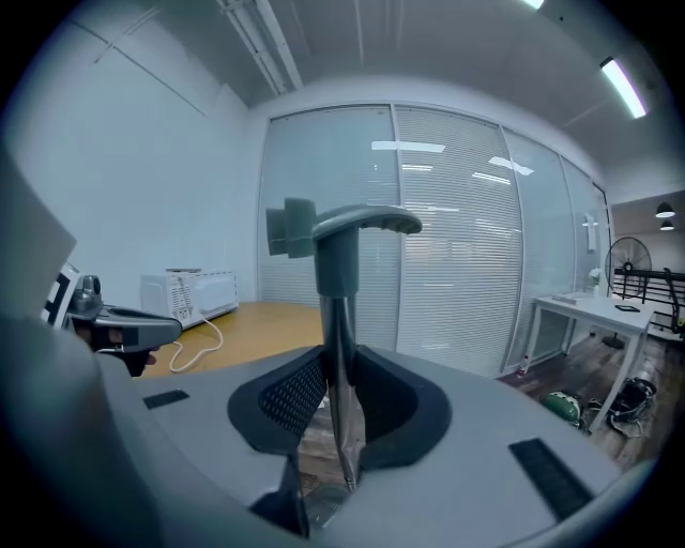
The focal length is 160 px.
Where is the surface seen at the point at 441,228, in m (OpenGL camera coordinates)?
(0.657, 0.288, -0.978)

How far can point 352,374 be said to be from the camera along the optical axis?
96 millimetres

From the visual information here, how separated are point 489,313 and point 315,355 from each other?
1453 millimetres

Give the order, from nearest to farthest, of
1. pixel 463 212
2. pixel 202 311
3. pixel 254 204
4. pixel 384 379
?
1. pixel 384 379
2. pixel 202 311
3. pixel 463 212
4. pixel 254 204

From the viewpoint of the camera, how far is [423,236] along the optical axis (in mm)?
996

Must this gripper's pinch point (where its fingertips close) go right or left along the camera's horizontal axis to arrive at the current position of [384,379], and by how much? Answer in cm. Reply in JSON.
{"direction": "right", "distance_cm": 2.8}

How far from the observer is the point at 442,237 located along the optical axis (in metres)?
0.981

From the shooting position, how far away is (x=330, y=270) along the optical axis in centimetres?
8.0

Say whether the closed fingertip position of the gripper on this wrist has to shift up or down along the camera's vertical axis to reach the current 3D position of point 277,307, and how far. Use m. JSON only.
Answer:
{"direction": "down", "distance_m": 0.187}

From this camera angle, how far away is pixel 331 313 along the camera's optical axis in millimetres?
86

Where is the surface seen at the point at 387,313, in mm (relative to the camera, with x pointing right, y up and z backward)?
(295, -286, -1053)

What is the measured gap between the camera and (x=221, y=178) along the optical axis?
97.4cm

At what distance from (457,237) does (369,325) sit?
2.848 feet

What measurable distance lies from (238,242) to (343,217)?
1.348m

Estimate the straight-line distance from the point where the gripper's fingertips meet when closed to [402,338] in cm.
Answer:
111.9

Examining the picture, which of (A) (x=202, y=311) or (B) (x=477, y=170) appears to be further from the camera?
(B) (x=477, y=170)

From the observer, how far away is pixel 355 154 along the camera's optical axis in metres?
1.016

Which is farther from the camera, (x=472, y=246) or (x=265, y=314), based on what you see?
(x=472, y=246)

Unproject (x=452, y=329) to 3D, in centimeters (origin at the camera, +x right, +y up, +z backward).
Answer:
(78.3, -42.3, -100.7)

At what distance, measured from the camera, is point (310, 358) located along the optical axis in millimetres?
84

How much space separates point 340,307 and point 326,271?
21 millimetres

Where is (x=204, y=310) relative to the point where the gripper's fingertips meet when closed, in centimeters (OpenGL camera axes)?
(-64.9, -13.5, -50.0)

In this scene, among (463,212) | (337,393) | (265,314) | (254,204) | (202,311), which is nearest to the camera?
(337,393)

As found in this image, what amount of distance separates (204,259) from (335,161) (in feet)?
3.806

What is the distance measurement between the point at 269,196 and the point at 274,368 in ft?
4.348

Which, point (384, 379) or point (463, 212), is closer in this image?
point (384, 379)

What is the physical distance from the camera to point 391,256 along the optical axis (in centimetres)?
103.0
